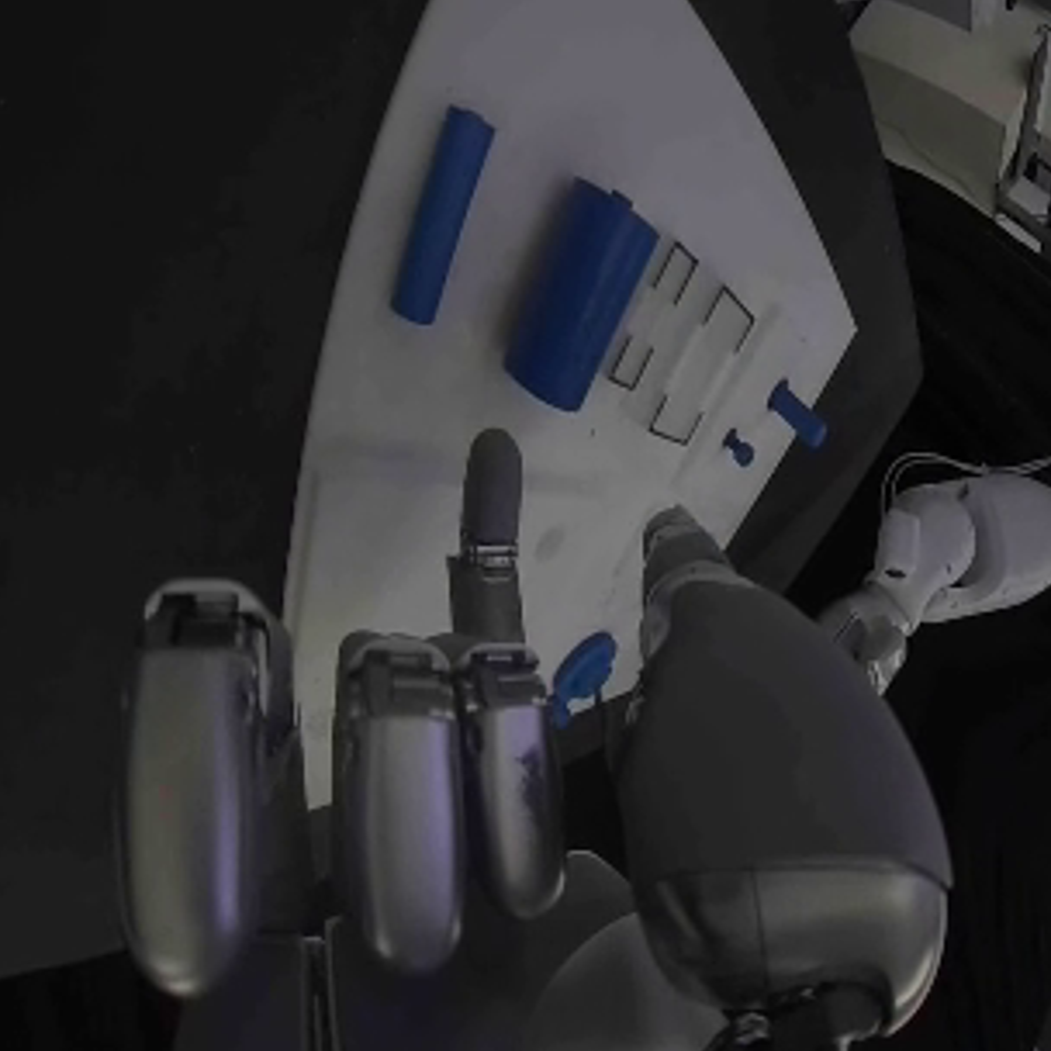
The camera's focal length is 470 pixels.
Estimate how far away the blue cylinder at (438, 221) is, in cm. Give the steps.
Physical size: about 5.0 cm
Endpoints: (408, 316), (473, 116)
Size in pixels = sqrt((473 - 408)^2 + (316 - 116)^2) = 210 px
Depth = focal length * physical size / size in pixels = 470 * 5.0 / 210 = 11.2 cm
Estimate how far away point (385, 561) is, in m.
0.191
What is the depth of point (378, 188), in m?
0.108
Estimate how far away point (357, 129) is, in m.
0.096
